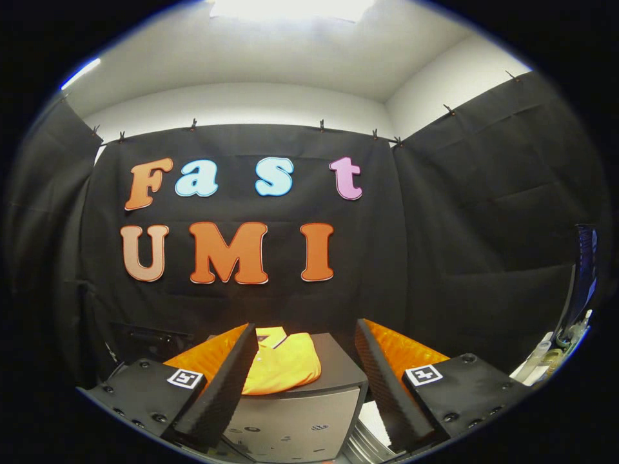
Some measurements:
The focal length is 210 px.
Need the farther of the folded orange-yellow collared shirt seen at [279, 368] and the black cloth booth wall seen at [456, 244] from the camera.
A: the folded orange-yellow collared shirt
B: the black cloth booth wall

B

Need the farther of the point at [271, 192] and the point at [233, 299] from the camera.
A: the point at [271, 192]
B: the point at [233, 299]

A

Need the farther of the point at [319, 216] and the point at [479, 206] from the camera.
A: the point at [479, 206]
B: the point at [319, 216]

B

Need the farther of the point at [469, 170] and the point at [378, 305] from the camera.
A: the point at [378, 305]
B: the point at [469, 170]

A

